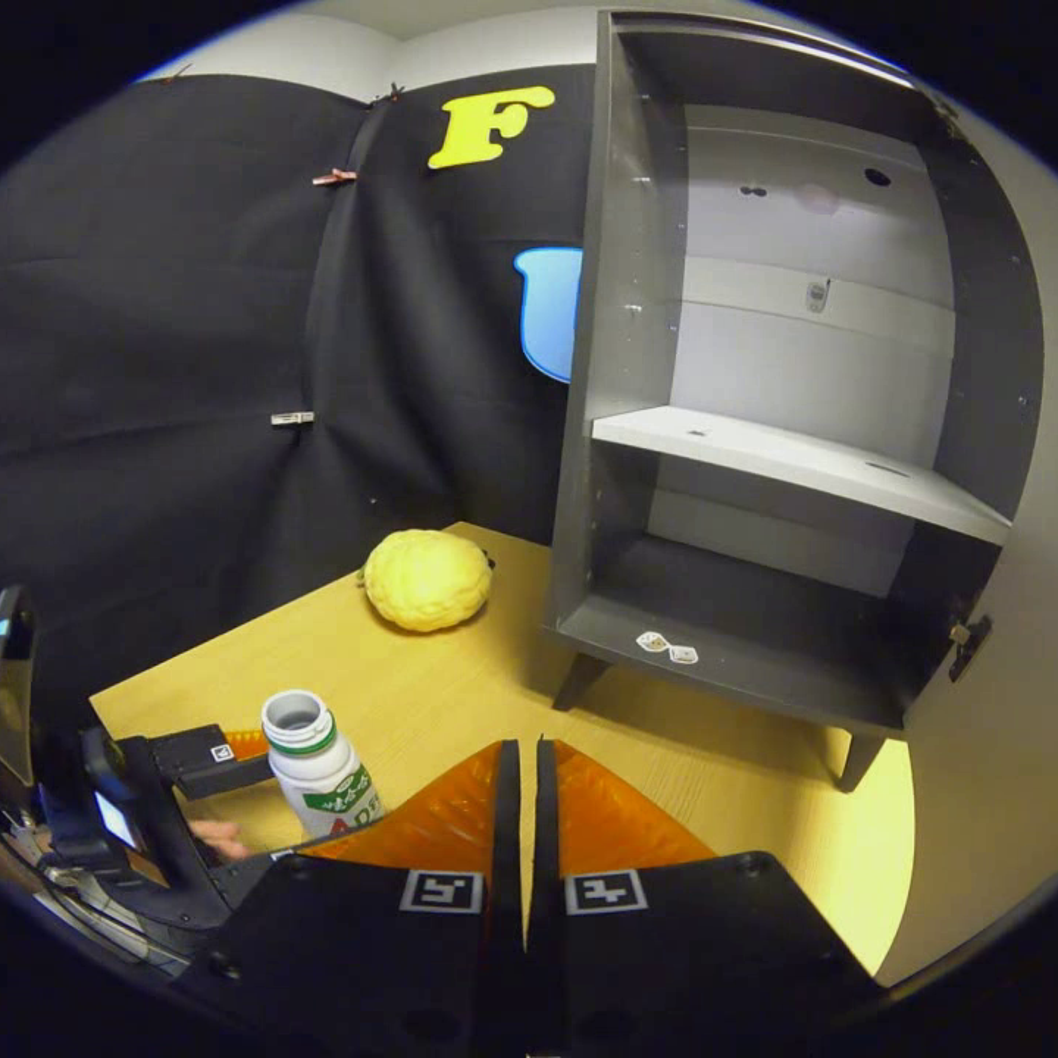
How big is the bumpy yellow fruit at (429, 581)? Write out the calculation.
Real span: about 18.3 cm
Edge pixels: (362, 581), (490, 581)
Span in pixels = 490 - 362 = 128 px
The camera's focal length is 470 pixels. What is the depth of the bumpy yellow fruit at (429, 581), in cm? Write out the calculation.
Distance = focal length * real span / span in pixels = 470 * 18.3 / 128 = 67.2 cm
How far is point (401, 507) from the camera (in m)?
1.044
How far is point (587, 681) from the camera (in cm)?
49.7
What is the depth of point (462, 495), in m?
1.000
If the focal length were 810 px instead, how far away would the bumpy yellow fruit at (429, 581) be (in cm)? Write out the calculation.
Distance = focal length * real span / span in pixels = 810 * 18.3 / 128 = 115.8 cm
